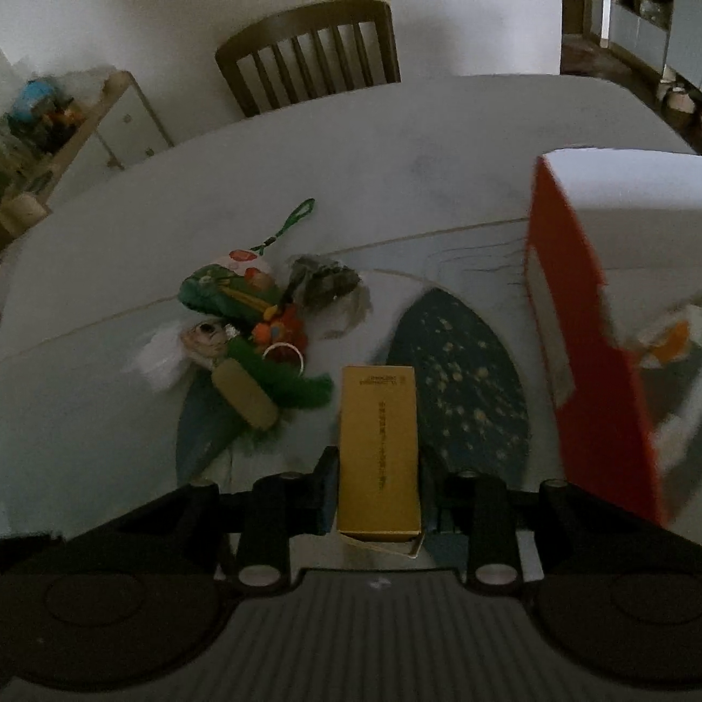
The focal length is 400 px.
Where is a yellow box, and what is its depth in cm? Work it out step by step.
Pixel: (378, 449)
Edge pixels: (340, 453), (417, 453)
Span in pixels = 417 − 340 = 77 px
Real span ≈ 2.4 cm
Depth = focal length × real span / span in pixels = 400 × 2.4 / 77 = 12.5 cm
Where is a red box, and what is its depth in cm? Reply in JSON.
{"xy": [587, 378], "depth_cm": 16.6}
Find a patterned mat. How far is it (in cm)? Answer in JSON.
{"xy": [459, 378], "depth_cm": 24.4}
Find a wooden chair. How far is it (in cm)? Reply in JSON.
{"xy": [311, 48], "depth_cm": 78.9}
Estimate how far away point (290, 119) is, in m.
0.43
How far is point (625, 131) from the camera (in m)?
0.33
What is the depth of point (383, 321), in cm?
27.4
